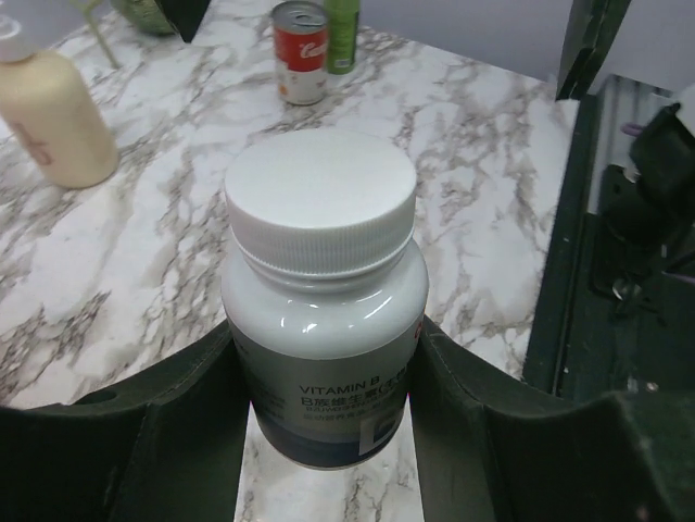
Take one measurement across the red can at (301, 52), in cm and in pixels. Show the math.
Real span ≈ 6.1 cm
Edges: (275, 52), (326, 52)
Span in pixels = 326 - 275 = 51 px
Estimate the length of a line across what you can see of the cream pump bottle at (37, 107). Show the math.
Real span ≈ 8.1 cm
Edges: (9, 128), (81, 76)
Span in pixels = √((81 - 9)² + (128 - 76)²) = 89 px
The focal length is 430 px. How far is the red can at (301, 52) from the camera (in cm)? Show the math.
Depth = focal length × real span / span in pixels = 430 × 6.1 / 51 = 51.4 cm
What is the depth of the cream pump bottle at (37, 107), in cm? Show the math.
Depth = focal length × real span / span in pixels = 430 × 8.1 / 89 = 39.1 cm
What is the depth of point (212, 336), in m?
0.115
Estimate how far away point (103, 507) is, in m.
0.061
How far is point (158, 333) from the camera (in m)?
0.376
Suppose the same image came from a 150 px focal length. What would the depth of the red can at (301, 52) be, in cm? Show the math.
Depth = focal length × real span / span in pixels = 150 × 6.1 / 51 = 17.9 cm
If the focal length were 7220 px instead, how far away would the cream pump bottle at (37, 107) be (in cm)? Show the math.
Depth = focal length × real span / span in pixels = 7220 × 8.1 / 89 = 657.1 cm
